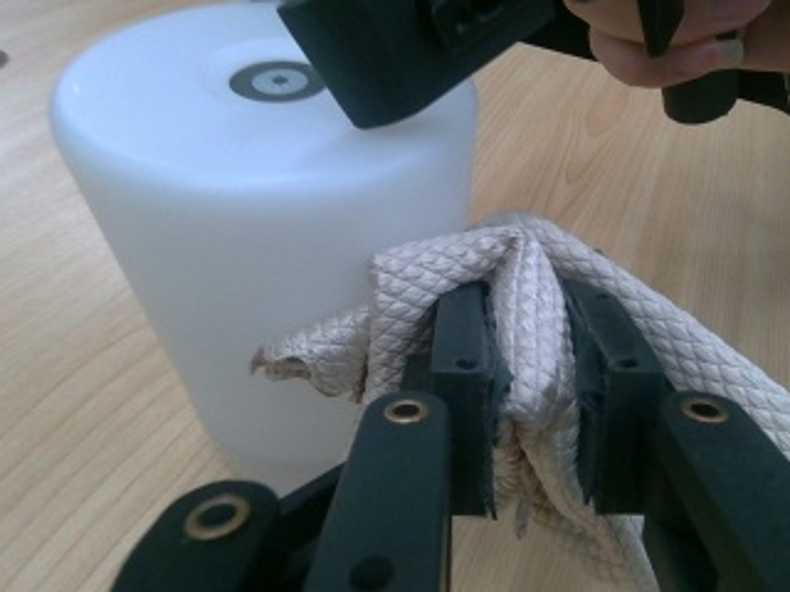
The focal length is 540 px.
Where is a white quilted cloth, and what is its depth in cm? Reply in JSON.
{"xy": [514, 252], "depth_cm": 9.3}
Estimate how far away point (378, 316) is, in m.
0.092
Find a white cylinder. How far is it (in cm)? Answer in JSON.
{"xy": [248, 196], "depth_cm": 8.9}
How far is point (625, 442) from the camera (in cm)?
7.1
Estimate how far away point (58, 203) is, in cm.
25.4
